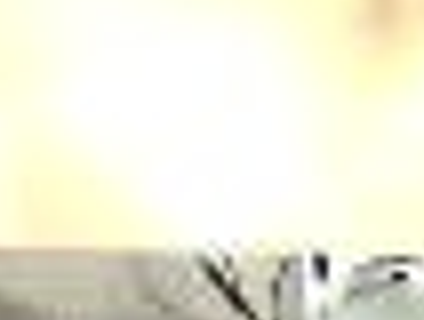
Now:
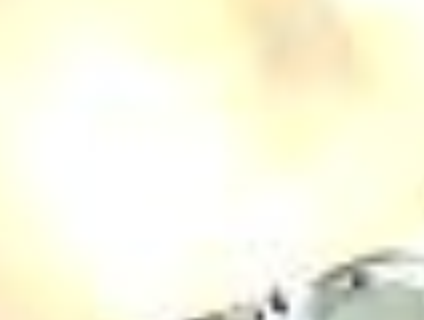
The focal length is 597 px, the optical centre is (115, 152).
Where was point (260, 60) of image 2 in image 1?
[387, 53]
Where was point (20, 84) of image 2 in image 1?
out of view
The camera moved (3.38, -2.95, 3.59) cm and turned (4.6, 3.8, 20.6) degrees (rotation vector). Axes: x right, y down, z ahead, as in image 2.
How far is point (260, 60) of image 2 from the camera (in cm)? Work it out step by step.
Same point in image 1: (387, 53)
Lens distortion: too large to triangulate
Estimated depth ≈ 28.6 cm
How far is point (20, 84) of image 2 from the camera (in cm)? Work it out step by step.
Same point in image 1: out of view, so can't triangulate
Estimated depth ≈ 31.2 cm
